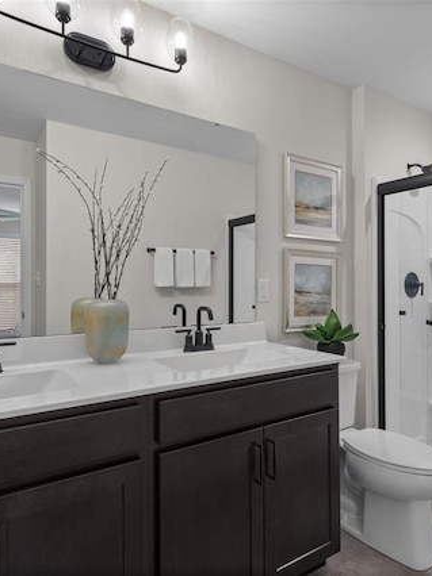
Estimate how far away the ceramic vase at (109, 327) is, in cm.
160.0
